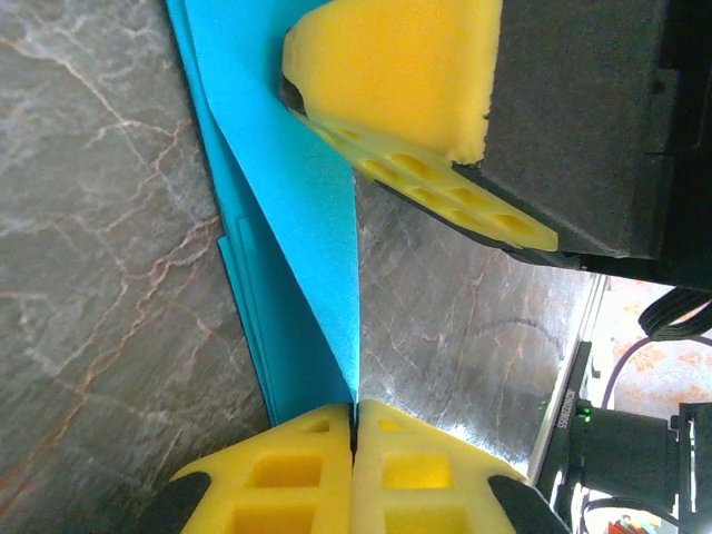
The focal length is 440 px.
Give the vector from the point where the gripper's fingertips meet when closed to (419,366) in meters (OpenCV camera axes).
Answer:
(0.021, -0.003, 0.048)

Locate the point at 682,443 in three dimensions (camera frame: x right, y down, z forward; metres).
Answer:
(0.222, 0.117, 0.290)

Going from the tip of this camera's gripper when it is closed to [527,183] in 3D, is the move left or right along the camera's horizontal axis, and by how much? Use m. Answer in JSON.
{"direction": "right", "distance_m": 0.027}

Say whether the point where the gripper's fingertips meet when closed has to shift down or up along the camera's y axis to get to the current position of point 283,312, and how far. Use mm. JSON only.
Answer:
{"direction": "up", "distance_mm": 26}

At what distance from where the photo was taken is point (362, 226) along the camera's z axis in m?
0.112

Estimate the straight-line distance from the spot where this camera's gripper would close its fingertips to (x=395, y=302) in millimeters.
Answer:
44

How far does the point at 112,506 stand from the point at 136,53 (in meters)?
0.067

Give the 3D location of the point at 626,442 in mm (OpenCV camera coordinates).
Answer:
(195, 123, 306)

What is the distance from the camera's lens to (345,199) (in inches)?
3.69

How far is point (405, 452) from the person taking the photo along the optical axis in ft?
0.232

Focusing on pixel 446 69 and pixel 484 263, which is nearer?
pixel 446 69

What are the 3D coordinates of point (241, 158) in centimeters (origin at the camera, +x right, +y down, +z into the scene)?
(-1.9, -1.9, 7.6)

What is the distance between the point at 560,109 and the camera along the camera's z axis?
0.228 feet

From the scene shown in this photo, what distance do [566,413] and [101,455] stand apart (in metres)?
0.350

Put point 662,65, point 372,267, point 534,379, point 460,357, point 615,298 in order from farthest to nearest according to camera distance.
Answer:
1. point 615,298
2. point 534,379
3. point 460,357
4. point 372,267
5. point 662,65

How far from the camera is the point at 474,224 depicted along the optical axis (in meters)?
0.102

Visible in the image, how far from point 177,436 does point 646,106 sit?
9.6 cm

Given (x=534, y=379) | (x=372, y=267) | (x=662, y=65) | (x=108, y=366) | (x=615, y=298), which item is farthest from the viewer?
(x=615, y=298)

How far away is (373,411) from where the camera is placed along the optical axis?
3.40 inches

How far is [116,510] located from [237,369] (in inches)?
1.09

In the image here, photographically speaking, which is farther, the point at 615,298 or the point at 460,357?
the point at 615,298

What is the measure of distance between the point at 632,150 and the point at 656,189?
0.014 m

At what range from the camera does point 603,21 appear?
0.069 m

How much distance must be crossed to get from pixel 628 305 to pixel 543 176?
0.631 m

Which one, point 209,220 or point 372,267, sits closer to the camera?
point 209,220

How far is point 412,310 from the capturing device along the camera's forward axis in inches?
5.36

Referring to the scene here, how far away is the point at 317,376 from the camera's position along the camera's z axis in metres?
0.089
